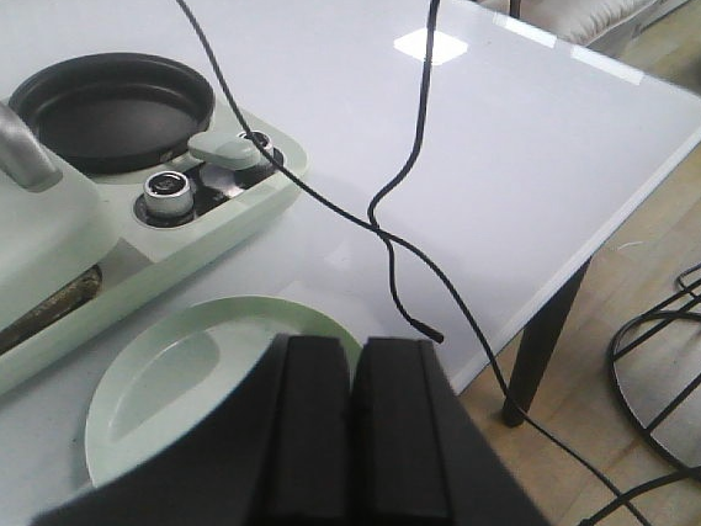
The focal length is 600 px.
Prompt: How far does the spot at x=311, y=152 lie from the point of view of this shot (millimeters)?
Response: 624

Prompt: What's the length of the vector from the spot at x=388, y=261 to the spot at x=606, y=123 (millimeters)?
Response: 367

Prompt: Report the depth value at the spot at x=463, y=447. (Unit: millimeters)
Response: 82

